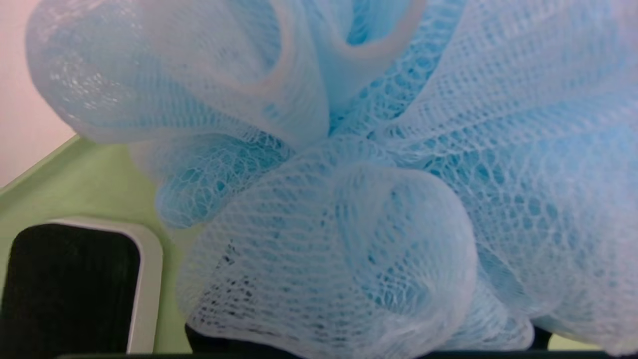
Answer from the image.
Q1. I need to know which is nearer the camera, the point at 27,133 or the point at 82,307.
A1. Looks like the point at 82,307.

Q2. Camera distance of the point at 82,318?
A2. It's about 143 mm away.

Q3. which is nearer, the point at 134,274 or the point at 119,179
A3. That would be the point at 134,274.

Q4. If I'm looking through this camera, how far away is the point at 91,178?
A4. Approximately 179 mm.

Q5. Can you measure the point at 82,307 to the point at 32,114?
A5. My estimate is 122 mm.

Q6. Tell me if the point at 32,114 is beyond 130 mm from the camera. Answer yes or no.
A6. Yes

